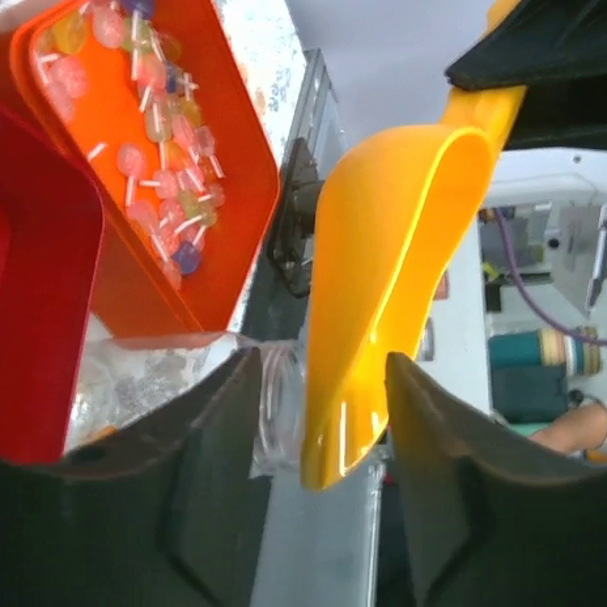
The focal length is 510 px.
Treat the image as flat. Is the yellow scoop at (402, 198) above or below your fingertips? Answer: Above
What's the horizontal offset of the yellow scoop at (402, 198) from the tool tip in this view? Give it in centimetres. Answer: Right: 2.2 cm
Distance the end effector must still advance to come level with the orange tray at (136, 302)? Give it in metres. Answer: 0.093 m
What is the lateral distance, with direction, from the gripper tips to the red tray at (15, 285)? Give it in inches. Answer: Left: 5.4 in
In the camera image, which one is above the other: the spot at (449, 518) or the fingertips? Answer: The fingertips
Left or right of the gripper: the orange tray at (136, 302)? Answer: Left
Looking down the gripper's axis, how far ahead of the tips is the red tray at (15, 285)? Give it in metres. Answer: 0.067 m
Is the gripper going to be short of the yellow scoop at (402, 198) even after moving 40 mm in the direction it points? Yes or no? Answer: No
